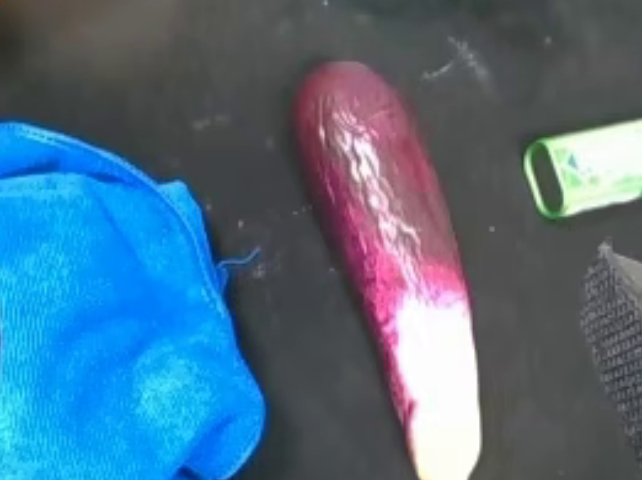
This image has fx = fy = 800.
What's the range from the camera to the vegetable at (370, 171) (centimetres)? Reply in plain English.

Measured from the camera, the vegetable at (370, 171) is 27.3 cm away.

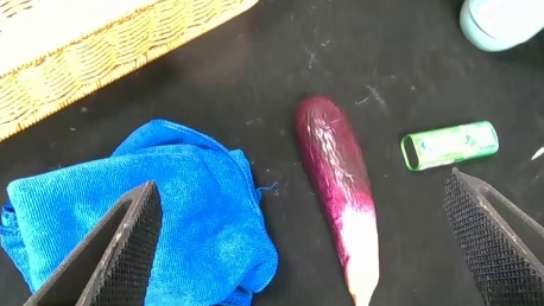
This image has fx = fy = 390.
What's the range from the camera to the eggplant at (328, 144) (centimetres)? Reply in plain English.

Measured from the camera, the eggplant at (328, 144) is 28.2 cm away.

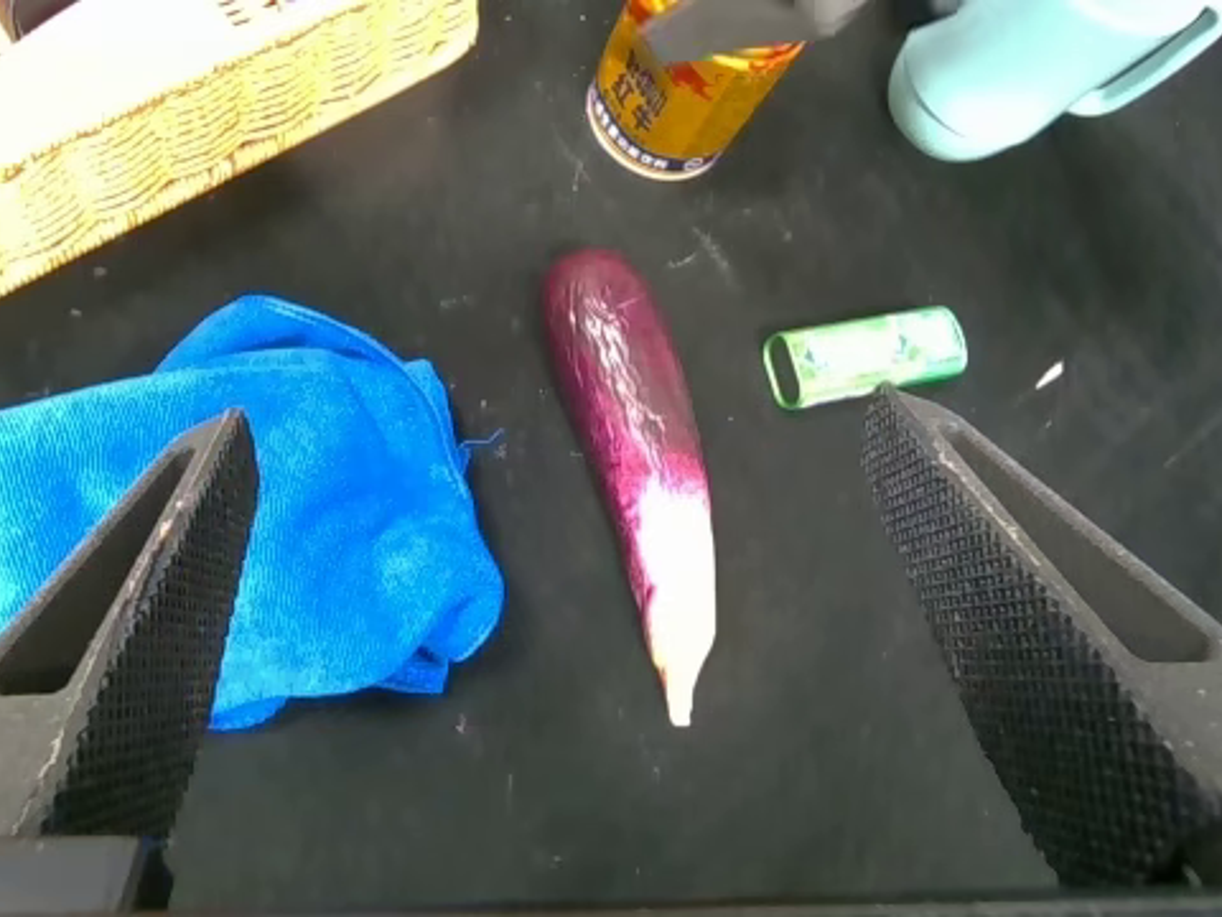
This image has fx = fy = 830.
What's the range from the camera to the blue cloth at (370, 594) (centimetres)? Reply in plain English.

Measured from the camera, the blue cloth at (370, 594) is 24.0 cm away.

